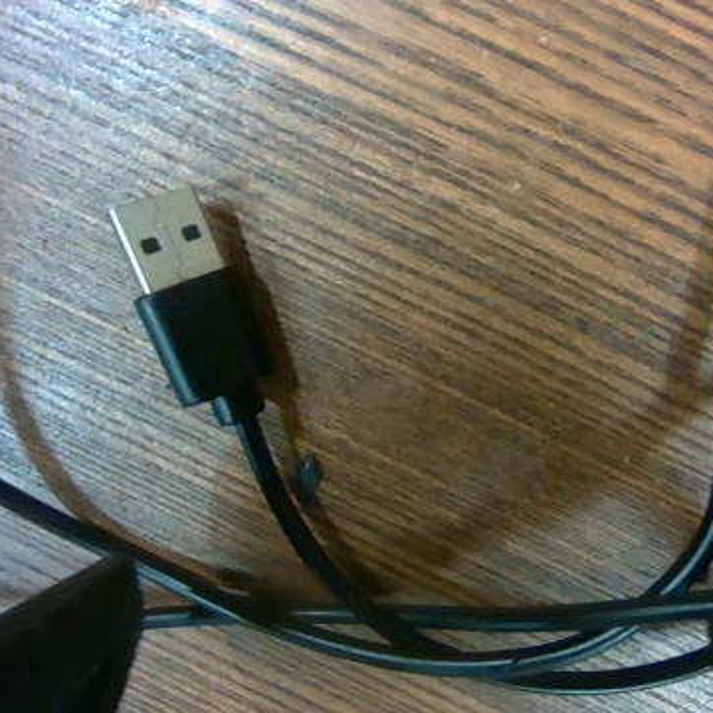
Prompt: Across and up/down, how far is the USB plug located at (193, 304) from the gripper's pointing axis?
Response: left 3.4 cm; up 4.0 cm

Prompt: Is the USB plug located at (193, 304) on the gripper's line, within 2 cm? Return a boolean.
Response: false

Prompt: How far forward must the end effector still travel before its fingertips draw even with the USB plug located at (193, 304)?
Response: 1.4 cm

